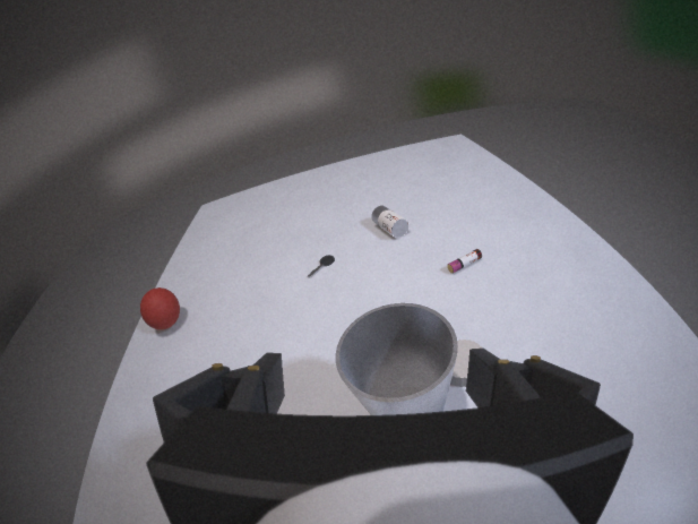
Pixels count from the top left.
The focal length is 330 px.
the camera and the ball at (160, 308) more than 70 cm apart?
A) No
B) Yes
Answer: A
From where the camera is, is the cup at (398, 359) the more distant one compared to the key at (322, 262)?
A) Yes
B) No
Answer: B
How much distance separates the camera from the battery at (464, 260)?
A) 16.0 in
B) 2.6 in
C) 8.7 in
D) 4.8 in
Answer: A
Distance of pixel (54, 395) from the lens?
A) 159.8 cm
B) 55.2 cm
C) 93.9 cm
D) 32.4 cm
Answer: A
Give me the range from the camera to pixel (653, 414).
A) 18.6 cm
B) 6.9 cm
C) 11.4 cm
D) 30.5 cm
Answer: A
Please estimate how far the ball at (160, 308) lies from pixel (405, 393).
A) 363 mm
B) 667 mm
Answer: A
